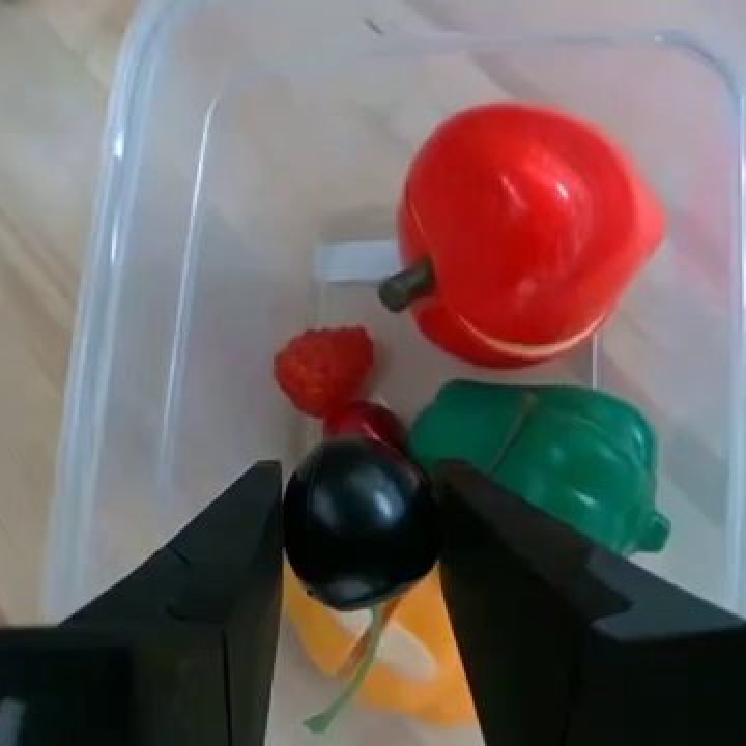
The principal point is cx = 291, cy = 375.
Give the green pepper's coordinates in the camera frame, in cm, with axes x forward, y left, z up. (13.9, -5.1, -1.3)
